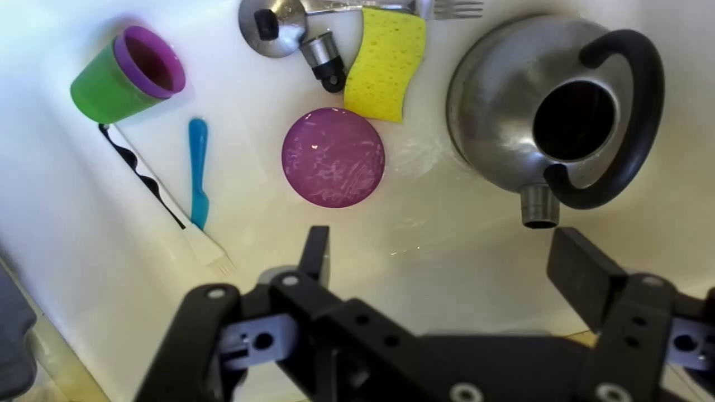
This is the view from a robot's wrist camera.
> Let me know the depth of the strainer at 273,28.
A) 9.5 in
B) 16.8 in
B) 16.8 in
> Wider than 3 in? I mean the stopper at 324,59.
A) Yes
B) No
B) No
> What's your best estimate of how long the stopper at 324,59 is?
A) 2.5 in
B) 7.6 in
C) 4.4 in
A) 2.5 in
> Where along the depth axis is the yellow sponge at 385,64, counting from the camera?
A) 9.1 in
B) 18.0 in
B) 18.0 in
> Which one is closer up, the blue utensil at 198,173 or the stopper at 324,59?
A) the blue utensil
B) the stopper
B) the stopper
